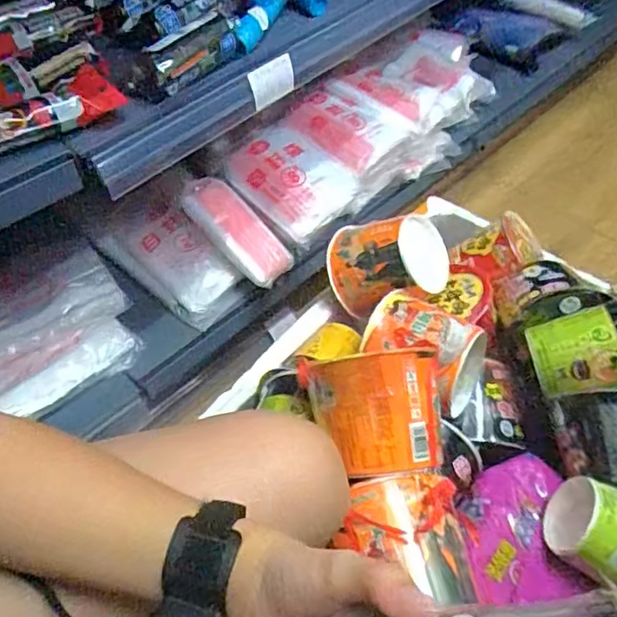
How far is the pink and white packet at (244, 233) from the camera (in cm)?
90.4
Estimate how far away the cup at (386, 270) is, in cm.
76.0
